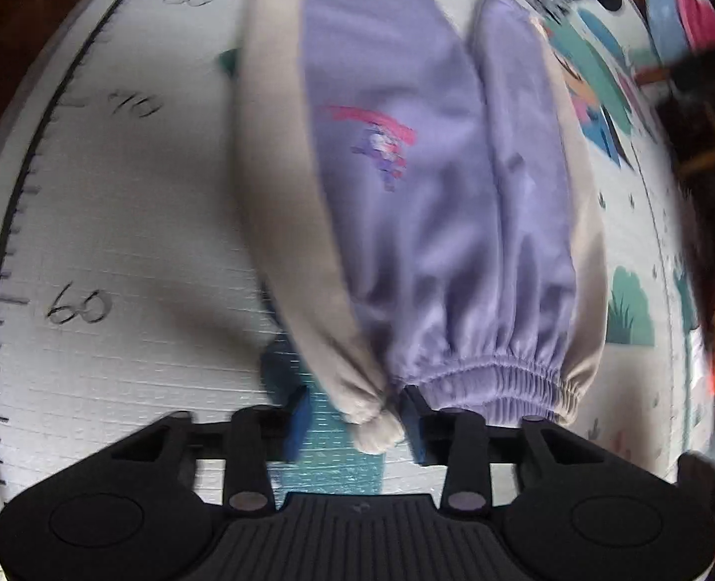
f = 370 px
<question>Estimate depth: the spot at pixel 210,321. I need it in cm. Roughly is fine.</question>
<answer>The depth is 14cm.</answer>
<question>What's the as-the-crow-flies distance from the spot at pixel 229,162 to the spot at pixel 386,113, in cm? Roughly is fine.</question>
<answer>Somewhere around 9cm.</answer>
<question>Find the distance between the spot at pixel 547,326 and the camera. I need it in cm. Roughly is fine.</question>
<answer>23cm.</answer>
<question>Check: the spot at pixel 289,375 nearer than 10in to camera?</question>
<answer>Yes</answer>
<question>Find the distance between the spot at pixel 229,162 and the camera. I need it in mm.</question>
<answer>About 161mm from the camera.</answer>
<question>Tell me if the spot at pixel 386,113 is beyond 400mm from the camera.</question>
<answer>No</answer>
